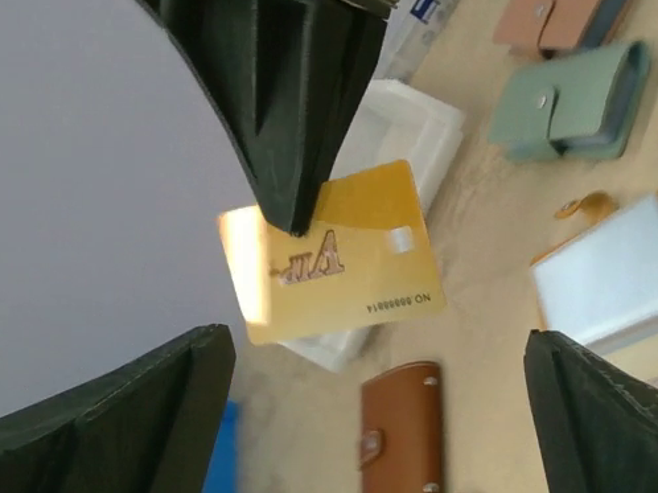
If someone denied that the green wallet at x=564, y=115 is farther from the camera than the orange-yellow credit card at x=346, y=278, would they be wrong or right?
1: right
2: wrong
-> 2
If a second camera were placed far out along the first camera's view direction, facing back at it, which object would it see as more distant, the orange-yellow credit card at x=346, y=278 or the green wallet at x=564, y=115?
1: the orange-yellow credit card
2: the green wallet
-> 1
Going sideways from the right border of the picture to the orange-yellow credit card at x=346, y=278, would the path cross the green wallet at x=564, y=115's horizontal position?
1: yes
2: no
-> 1
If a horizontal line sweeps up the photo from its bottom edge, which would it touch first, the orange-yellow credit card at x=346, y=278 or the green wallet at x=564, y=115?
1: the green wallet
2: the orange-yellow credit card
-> 2
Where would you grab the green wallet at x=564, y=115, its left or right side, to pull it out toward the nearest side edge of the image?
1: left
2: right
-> 2
